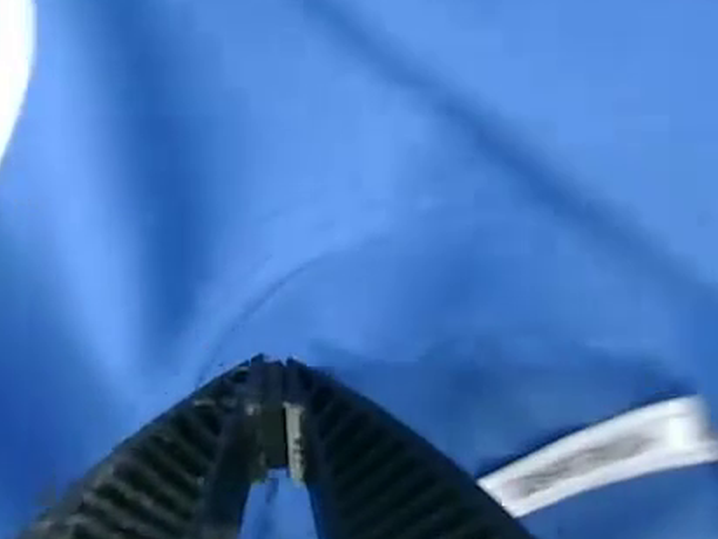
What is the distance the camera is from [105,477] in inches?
3.92

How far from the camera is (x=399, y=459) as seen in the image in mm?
105

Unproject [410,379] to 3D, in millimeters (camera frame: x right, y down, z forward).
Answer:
(9, 18, 133)

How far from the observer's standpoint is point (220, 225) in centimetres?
12.8

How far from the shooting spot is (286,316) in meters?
0.133

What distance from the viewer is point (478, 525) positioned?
0.307 feet

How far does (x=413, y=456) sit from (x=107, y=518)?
1.56 inches

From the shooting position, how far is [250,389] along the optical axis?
0.121 metres

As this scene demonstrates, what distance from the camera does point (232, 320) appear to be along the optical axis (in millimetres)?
134

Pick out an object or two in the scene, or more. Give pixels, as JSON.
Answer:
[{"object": "label", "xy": [596, 457]}]

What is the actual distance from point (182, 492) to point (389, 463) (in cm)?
2.7

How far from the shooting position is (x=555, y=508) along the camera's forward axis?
136mm

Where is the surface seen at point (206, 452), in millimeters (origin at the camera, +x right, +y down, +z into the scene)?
(-21, 25, 106)

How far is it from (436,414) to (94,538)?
0.202 ft
